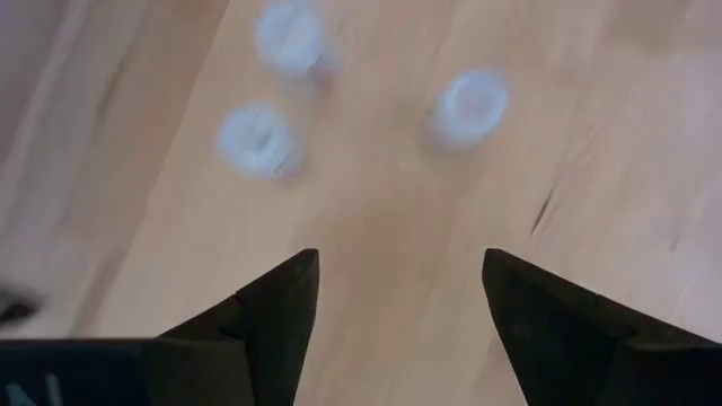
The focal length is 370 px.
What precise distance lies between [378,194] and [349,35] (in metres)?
0.108

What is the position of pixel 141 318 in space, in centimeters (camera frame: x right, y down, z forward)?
(-13.5, 6.8, 22.0)

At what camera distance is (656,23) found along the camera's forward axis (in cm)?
26.0

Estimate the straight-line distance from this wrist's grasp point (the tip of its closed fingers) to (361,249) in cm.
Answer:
12.5

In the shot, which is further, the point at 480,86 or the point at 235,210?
the point at 235,210

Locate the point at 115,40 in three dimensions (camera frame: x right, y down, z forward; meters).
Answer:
(-0.159, -0.107, 0.231)

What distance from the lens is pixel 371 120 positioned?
0.240 metres

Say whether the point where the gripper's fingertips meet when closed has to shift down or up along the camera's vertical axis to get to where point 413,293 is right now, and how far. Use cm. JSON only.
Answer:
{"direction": "down", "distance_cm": 3.6}

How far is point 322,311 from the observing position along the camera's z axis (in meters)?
0.229

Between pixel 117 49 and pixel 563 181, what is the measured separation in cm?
30.4

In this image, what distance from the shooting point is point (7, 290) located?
0.215 m

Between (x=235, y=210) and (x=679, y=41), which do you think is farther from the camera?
(x=679, y=41)

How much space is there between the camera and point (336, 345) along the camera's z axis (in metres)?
0.228

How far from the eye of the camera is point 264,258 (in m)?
0.228

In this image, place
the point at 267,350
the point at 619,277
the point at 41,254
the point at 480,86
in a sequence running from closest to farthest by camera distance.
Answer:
the point at 267,350, the point at 480,86, the point at 41,254, the point at 619,277

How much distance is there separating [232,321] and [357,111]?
19.4 cm

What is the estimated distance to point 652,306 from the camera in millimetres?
245

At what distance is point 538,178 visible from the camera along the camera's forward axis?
0.245 metres

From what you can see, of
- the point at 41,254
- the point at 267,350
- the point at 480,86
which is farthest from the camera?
the point at 41,254

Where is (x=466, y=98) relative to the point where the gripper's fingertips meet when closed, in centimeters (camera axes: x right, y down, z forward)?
(4.1, -7.3, 7.1)

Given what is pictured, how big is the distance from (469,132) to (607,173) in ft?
0.428

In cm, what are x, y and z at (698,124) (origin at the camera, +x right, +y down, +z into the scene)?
(23.8, -5.9, 25.7)

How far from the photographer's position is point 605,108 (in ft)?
0.828

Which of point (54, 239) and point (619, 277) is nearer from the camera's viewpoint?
point (54, 239)

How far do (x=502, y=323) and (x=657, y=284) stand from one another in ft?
0.759

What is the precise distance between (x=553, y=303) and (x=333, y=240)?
0.558 ft

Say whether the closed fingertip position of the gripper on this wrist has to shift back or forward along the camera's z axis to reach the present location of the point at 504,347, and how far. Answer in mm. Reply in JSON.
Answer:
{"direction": "back", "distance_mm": 24}
